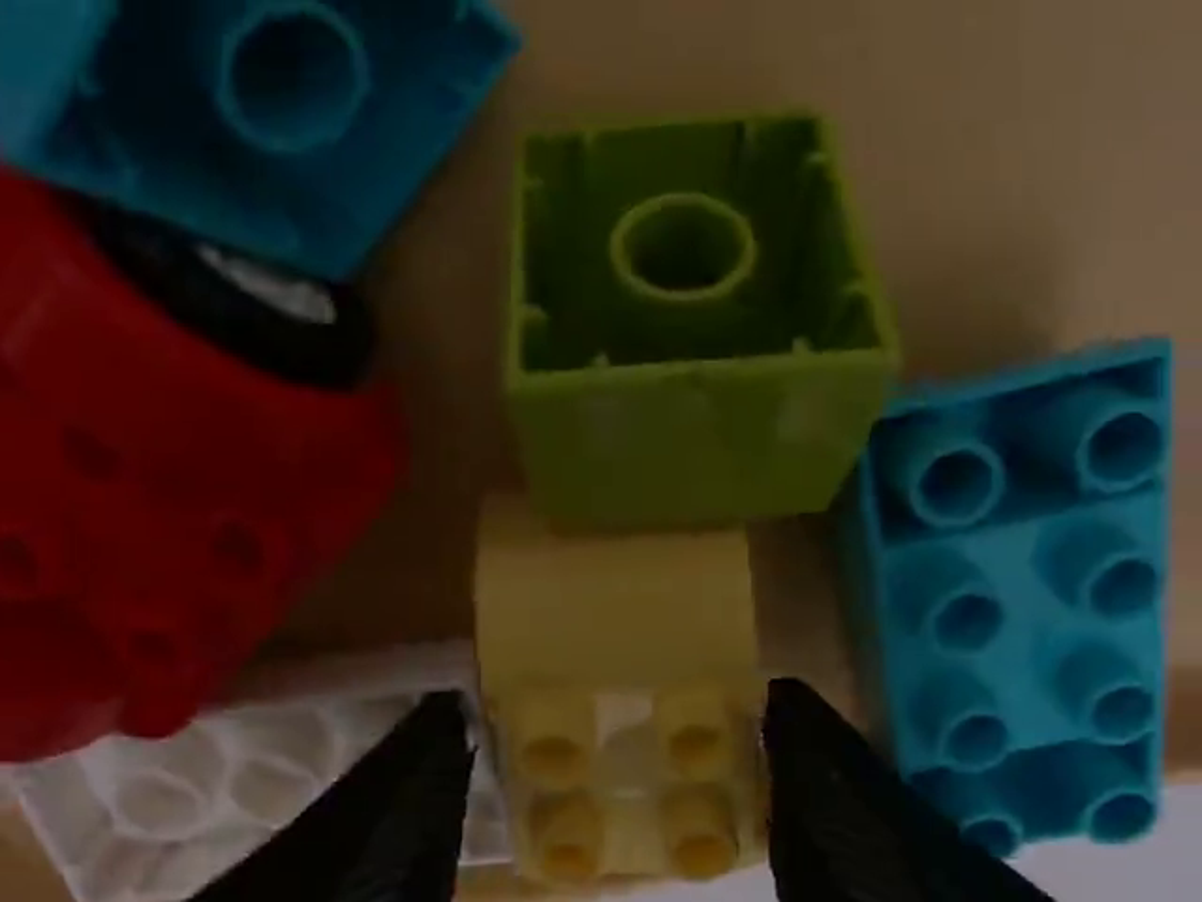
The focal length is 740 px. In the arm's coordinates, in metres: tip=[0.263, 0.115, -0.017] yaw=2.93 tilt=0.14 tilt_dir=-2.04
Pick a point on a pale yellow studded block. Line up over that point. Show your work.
Pale yellow studded block: pixel (628, 752)
Spot straight below the gripper: (620, 724)
Error right in the picture ~ 0.001 m
Error up in the picture ~ 0.002 m
Picture right, in the arm's axes = (cos(yaw), sin(yaw)) = (cos(2.93), sin(2.93)) = (-0.978, 0.210)
Picture up, in the arm's axes = (-sin(yaw), cos(yaw)) = (-0.210, -0.978)
Move = error right * picture right + error up * picture up = 0.001 * (-0.978, 0.210) + 0.002 * (-0.210, -0.978) = (-0.001, -0.002) m
Goal = tip + move = (0.263, 0.115) + (-0.001, -0.002) = (0.262, 0.113) m
Distance to move = sqrt((-0.001)**2 + (-0.002)**2) = 0.002 m
Lined up to begin with (within 0.02 m)? 0.002 < 0.02, so yes
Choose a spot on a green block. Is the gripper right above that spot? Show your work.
Green block: pixel (695, 421)
Spot straight below the gripper: (620, 724)
Error right in the picture ~ 0.007 m
Error up in the picture ~ 0.045 m
Picture right, in the arm's axes = (cos(yaw), sin(yaw)) = (cos(2.93), sin(2.93)) = (-0.978, 0.210)
Picture up, in the arm's axes = (-sin(yaw), cos(yaw)) = (-0.210, -0.978)
Move = error right * picture right + error up * picture up = 0.007 * (-0.978, 0.210) + 0.045 * (-0.210, -0.978) = (-0.016, -0.043) m
Goal = tip + move = (0.263, 0.115) + (-0.016, -0.043) = (0.247, 0.072) m
Distance to move = sqrt((-0.016)**2 + (-0.043)**2) = 0.046 m
Lined up (within 0.02 m)? 0.046 >= 0.02, so no
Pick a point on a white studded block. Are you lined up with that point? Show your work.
White studded block: pixel (245, 771)
Spot straight below the gripper: (620, 724)
Error right in the picture ~ -0.050 m
Error up in the picture ~ -0.007 m
Picture right, in the arm's axes = (cos(yaw), sin(yaw)) = (cos(2.93), sin(2.93)) = (-0.978, 0.210)
Picture up, in the arm's axes = (-sin(yaw), cos(yaw)) = (-0.210, -0.978)
Move = error right * picture right + error up * picture up = -0.050 * (-0.978, 0.210) + (-0.007) * (-0.210, -0.978) = (0.050, -0.004) m
Goal = tip + move = (0.263, 0.115) + (0.050, -0.004) = (0.313, 0.111) m
Distance to move = sqrt(0.050**2 + (-0.004)**2) = 0.050 m
Lined up (within 0.02 m)? 0.050 >= 0.02, so no
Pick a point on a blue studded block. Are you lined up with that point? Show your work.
Blue studded block: pixel (1030, 611)
Spot straight below the gripper: (620, 724)
Error right in the picture ~ 0.046 m
Error up in the picture ~ 0.021 m
Picture right, in the arm's axes = (cos(yaw), sin(yaw)) = (cos(2.93), sin(2.93)) = (-0.978, 0.210)
Picture up, in the arm's axes = (-sin(yaw), cos(yaw)) = (-0.210, -0.978)
Move = error right * picture right + error up * picture up = 0.046 * (-0.978, 0.210) + 0.021 * (-0.210, -0.978) = (-0.049, -0.011) m
Goal = tip + move = (0.263, 0.115) + (-0.049, -0.011) = (0.214, 0.104) m
Distance to move = sqrt((-0.049)**2 + (-0.011)**2) = 0.050 m
Lined up (within 0.02 m)? 0.050 >= 0.02, so no
